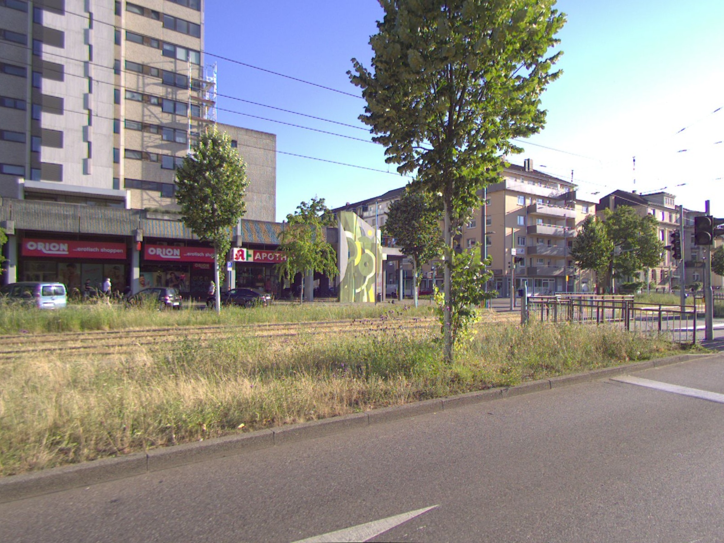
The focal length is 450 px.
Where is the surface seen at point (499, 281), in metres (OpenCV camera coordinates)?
(18.69, 1.33, 59.98)

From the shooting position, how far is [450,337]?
725 cm

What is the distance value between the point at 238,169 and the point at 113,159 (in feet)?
106

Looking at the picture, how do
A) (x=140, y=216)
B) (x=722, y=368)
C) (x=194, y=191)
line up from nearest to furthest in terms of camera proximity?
(x=722, y=368)
(x=194, y=191)
(x=140, y=216)

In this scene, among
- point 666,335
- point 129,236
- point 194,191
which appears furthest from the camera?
point 129,236

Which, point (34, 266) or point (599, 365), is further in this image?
point (34, 266)

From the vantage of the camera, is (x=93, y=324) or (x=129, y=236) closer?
(x=93, y=324)

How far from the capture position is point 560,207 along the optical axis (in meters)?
64.1

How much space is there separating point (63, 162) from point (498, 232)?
49067mm

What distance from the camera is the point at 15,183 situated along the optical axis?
34.4 meters

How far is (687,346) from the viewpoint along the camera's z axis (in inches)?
370

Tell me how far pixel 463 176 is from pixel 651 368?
446cm

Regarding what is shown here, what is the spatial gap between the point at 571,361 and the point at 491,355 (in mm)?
1285

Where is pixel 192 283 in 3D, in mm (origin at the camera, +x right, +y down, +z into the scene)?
(-15498, 1056, 40998)

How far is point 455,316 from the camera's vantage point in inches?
288

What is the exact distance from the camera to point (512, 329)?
1014 cm

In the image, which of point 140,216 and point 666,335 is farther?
point 140,216

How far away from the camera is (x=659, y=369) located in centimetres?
724

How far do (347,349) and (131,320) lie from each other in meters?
9.52

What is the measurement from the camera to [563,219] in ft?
220

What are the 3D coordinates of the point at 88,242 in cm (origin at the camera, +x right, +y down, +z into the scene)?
(-1930, -199, 3180)

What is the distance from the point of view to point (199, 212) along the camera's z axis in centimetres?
1697

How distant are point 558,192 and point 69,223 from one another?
61016mm
